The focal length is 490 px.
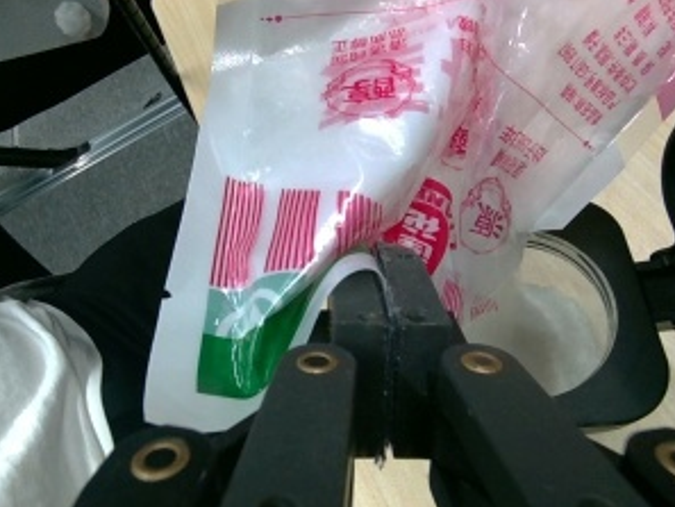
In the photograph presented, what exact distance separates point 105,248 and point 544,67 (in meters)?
0.412

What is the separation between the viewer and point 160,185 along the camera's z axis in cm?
123.5

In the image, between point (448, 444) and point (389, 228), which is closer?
point (448, 444)

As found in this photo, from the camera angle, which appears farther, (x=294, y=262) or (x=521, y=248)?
(x=521, y=248)

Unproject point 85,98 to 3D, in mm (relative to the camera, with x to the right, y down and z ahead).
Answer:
(-772, -473, 1482)

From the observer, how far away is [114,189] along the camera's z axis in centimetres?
127.3

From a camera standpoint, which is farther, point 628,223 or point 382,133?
point 628,223

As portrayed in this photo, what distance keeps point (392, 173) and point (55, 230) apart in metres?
1.386

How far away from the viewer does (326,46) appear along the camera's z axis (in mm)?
138

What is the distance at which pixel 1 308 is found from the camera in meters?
0.349

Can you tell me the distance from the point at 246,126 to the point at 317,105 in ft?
0.063

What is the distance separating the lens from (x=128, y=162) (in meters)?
1.304

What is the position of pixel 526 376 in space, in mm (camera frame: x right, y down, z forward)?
(27, 18, 71)

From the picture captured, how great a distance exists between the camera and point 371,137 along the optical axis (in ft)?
0.366

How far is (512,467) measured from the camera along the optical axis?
5.4cm

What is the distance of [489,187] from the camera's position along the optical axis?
0.478 ft

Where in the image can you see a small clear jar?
[560,321]

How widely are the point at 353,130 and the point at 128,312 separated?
0.331m
